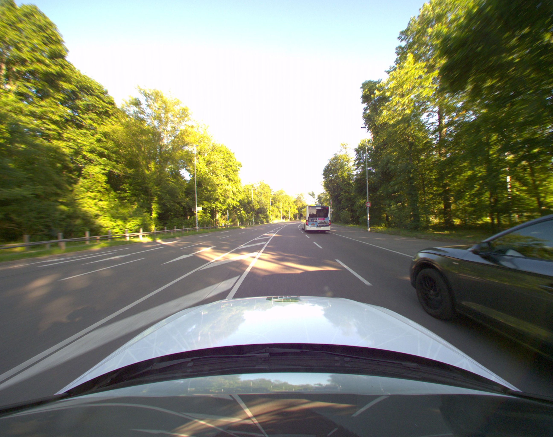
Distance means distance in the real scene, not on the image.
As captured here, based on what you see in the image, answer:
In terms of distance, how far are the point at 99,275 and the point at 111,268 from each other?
0.81 meters

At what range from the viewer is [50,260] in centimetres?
956

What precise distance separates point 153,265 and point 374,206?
26709 mm

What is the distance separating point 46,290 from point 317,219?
18361mm

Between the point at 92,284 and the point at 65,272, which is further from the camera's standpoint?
the point at 65,272

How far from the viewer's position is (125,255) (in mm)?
9989

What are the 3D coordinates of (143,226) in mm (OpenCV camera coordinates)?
(-14558, 925, 21987)

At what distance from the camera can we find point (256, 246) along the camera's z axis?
40.2 feet

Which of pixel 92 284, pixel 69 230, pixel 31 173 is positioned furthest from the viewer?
pixel 69 230

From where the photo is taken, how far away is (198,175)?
34.4 m

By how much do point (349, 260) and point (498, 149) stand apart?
33.8 feet

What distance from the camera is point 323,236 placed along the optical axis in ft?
62.9

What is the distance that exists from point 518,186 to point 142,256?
2108 cm

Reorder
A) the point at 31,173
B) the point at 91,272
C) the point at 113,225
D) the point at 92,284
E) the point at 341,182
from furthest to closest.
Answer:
the point at 341,182
the point at 113,225
the point at 31,173
the point at 91,272
the point at 92,284

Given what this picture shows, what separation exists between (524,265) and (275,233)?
2129cm

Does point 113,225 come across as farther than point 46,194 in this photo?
Yes

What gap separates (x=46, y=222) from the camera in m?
13.9

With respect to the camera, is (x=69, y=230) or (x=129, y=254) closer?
(x=129, y=254)

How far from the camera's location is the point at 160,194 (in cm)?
2426

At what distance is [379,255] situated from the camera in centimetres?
867

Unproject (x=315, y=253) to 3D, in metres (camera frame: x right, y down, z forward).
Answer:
(1.59, 1.62, 9.40)

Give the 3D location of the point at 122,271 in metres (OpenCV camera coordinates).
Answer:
(-4.99, 1.69, 6.52)

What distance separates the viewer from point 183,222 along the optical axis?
33.4 m
